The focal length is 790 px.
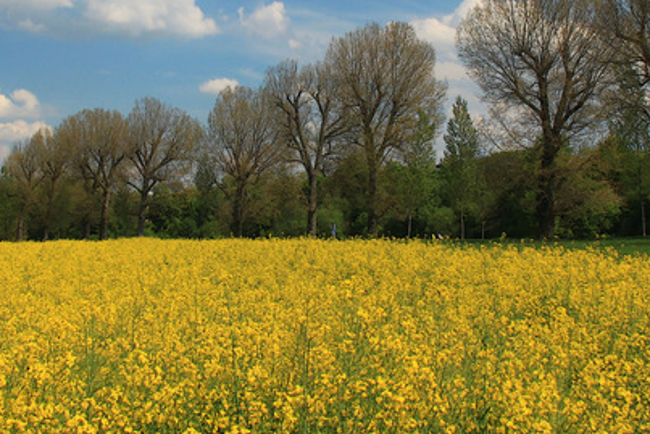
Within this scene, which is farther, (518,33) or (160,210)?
(160,210)

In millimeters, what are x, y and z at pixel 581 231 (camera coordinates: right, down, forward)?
(18039, 890, 55996)

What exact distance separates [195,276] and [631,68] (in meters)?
24.8

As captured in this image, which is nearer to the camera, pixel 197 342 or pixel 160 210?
pixel 197 342

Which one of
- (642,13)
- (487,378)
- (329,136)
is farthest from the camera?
(329,136)

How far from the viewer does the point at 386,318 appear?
7695 millimetres

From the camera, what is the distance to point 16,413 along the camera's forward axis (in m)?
3.88

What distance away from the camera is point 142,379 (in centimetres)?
469

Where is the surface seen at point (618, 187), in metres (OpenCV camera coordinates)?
(21.07, -2.21, 56.89)

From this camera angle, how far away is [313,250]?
698 inches

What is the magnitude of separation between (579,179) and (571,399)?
34.7 meters

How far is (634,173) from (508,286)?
49.1 metres

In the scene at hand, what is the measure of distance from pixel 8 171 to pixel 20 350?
3094 inches

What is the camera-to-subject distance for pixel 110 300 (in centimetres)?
864

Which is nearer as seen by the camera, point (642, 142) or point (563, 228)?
point (642, 142)

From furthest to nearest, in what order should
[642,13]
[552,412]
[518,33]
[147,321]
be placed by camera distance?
1. [518,33]
2. [642,13]
3. [147,321]
4. [552,412]

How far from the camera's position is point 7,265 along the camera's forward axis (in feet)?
47.3

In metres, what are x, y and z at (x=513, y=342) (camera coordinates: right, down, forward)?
(1.54, 1.01, 6.59)

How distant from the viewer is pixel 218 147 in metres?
61.3

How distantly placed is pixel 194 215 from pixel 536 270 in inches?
2394

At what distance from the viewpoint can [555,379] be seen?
17.0 ft

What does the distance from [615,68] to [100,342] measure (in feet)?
98.3

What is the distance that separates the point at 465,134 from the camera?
5843 centimetres
